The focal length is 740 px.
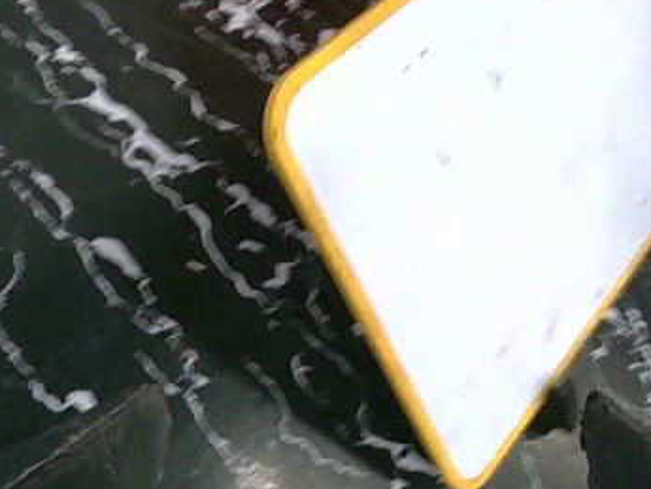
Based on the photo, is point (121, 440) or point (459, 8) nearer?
point (121, 440)

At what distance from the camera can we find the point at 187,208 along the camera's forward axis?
37.2 cm

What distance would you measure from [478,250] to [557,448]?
13.8cm

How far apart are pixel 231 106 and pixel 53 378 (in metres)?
0.17

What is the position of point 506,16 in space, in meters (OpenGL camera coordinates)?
(0.075, 0.094, -0.308)

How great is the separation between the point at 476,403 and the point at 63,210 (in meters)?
0.21

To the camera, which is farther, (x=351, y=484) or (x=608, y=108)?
(x=608, y=108)

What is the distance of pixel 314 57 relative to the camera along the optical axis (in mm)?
246

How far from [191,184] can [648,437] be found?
29.6 centimetres

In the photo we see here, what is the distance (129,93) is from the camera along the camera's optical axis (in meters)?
0.39

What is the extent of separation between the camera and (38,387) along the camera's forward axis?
1.044ft

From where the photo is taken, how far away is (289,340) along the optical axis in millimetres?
360

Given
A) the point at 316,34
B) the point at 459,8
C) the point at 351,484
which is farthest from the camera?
the point at 316,34

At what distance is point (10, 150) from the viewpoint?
35.8 cm

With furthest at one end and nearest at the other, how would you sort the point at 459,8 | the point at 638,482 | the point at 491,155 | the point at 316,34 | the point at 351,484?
1. the point at 316,34
2. the point at 351,484
3. the point at 491,155
4. the point at 459,8
5. the point at 638,482

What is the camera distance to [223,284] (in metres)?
0.36

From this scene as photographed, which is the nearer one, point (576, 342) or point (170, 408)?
point (170, 408)

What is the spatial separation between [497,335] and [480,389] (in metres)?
0.03

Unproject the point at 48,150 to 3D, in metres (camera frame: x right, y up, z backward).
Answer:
(-0.131, 0.044, -0.364)

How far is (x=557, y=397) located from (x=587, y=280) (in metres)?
0.07

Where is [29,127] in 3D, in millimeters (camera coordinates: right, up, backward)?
(-140, 55, -366)

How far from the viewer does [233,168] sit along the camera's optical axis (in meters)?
0.39

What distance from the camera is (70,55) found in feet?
1.27
